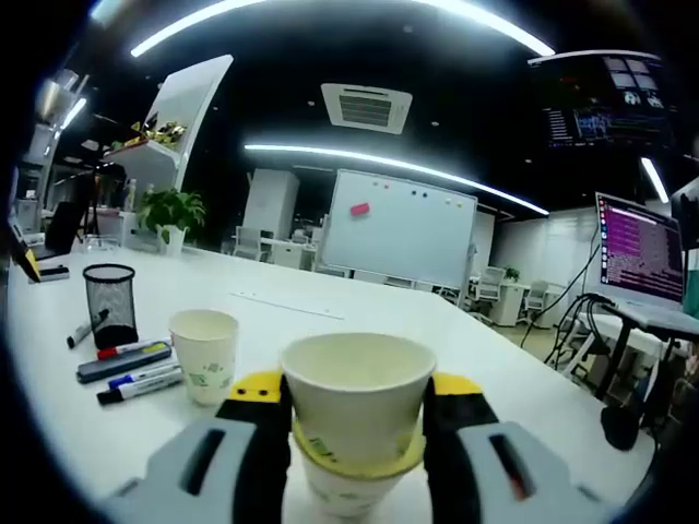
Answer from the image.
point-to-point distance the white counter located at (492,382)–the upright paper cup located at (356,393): 35.1 cm
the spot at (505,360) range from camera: 37.9 cm
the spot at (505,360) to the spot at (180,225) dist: 122.4 cm
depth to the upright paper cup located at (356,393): 6.4 cm
